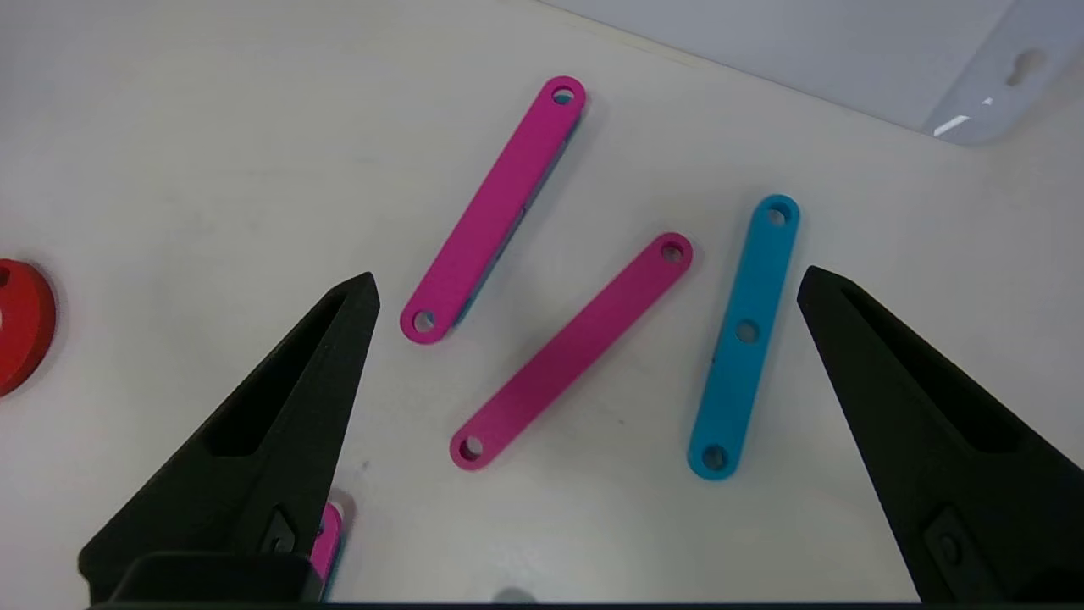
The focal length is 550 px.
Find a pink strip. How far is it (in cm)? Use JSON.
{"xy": [656, 268], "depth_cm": 22.5}
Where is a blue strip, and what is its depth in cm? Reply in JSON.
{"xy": [728, 399], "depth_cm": 21.1}
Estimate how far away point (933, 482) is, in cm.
8.1
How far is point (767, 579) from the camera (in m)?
0.204
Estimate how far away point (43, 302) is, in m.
0.243
